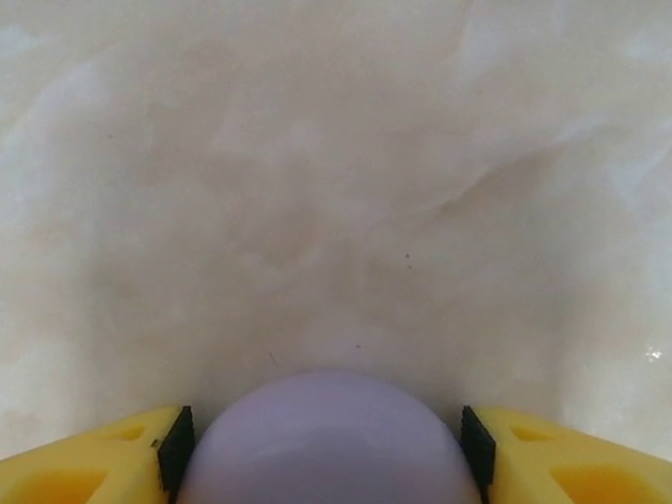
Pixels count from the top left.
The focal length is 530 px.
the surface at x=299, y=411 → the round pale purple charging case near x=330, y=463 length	9 millimeters
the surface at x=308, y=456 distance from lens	76 millimeters
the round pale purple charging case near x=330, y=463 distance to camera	76 millimeters
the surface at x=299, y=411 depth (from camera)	79 millimeters
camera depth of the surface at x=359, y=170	86 millimeters
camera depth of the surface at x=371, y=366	93 millimeters
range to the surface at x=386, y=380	93 millimeters
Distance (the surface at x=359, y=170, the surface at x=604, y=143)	40 millimeters
